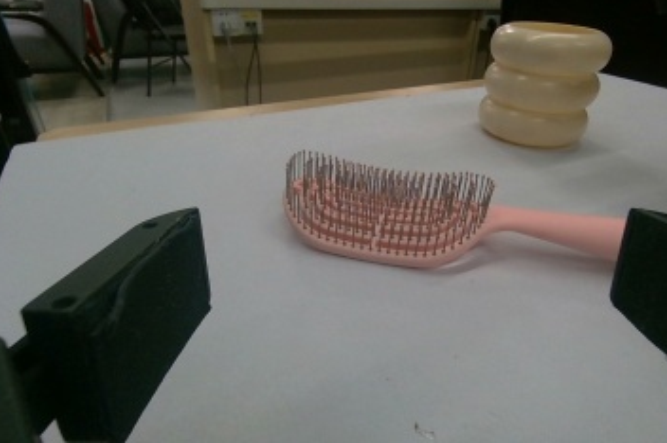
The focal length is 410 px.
Side to side, the width of the cream holder @ (550, 55) is about 3.9 inches.
Looking at the cream holder @ (550, 55) and the pink hairbrush, the camera sits closer to the pink hairbrush.
Looking through the camera, the brush handle is about 8.7 inches away.
